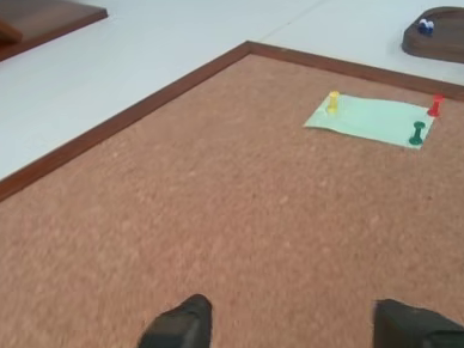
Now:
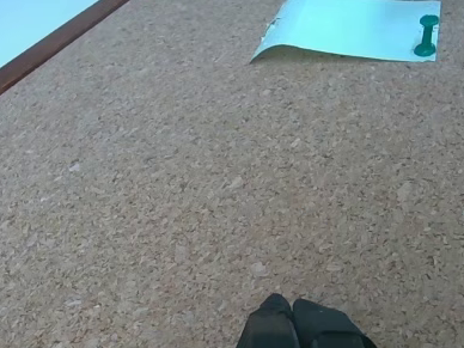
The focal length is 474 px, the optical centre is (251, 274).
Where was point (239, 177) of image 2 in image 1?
[286, 197]
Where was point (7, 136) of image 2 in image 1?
[149, 146]
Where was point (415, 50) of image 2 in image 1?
[409, 140]
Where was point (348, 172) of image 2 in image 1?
[348, 206]
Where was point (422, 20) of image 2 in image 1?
[415, 124]
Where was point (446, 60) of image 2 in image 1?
[426, 150]
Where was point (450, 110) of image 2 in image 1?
[416, 181]
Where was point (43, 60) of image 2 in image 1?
[173, 97]
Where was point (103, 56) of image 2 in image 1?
[213, 103]
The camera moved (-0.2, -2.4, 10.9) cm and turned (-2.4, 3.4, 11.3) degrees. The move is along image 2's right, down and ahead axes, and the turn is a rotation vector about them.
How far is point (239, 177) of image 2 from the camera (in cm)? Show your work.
Match in image 1: (286, 197)
Lens distortion: small
Corrected for the turn = (286, 197) rotated by (2.4, -3.4, -11.3) degrees = (240, 174)
Shift in y = 174 - 177 = -3 px, too small to triangulate
Depth ~ 14.6 cm
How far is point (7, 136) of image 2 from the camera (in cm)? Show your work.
Match in image 1: (149, 146)
Lens distortion: small
Corrected for the turn = (149, 146) rotated by (2.4, -3.4, -11.3) degrees = (92, 148)
Shift in x = 92 - 7 = 85 px
Pixels from centre = 92 - 251 = -159 px
Depth = (focal length * move right - pixels from centre * move ahead) / shift = (474 * (-0.2) - (-159) * 10.9) / 85 = (-94.8 - (-1733.1)) / 85 = 1638.3 / 85 = 19.3 cm
